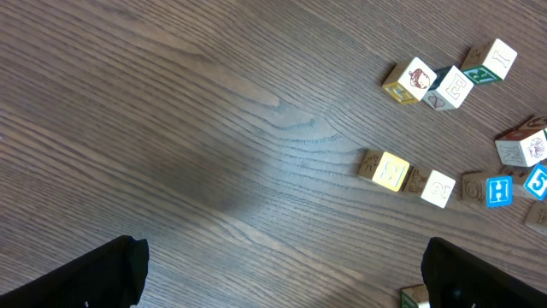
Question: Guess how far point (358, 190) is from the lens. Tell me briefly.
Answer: Around 11.5 inches.

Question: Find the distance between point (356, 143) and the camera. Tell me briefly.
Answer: Estimated at 11.3 inches.

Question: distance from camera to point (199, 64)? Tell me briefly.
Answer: Close to 10.1 inches.

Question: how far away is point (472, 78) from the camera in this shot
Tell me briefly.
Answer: 11.8 inches from the camera.

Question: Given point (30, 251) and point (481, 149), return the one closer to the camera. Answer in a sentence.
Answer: Point (30, 251) is closer to the camera.

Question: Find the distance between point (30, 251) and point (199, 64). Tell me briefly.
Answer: 8.7 inches or so.

